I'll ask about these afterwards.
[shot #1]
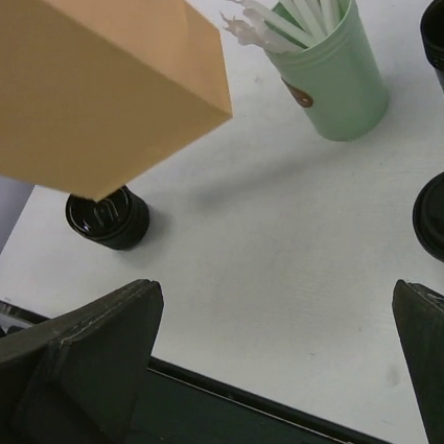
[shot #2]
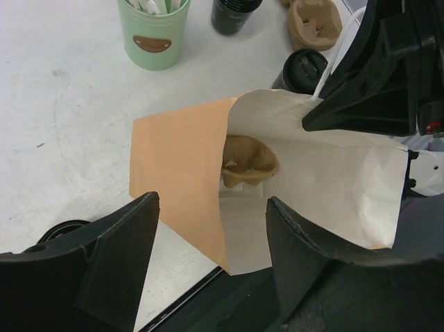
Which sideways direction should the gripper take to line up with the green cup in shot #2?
left
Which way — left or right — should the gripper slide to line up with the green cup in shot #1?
right
